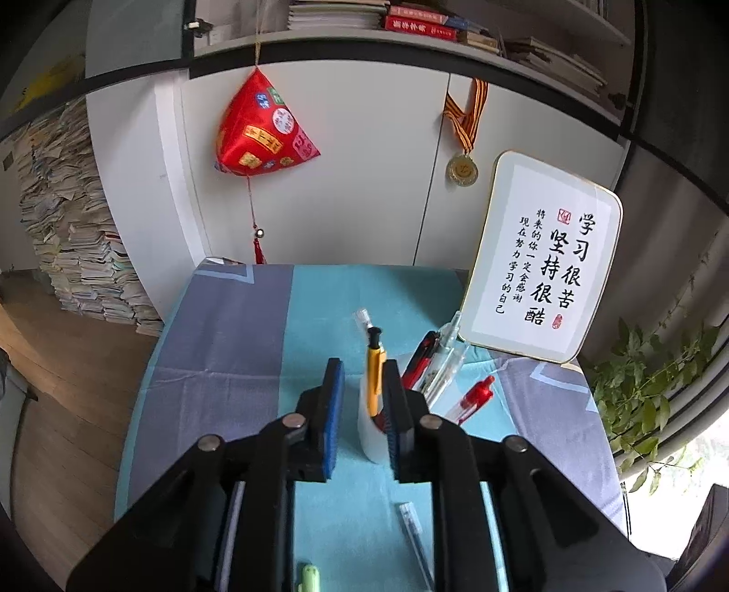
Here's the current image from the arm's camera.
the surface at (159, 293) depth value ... 65.2cm
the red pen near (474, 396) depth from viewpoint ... 15.0cm
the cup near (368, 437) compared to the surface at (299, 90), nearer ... the cup near (368, 437)
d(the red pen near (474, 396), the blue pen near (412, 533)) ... 15.4cm
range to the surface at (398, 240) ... 63.7cm
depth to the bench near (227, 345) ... 30.4cm
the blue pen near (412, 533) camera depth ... 17.8cm
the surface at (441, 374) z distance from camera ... 19.6cm
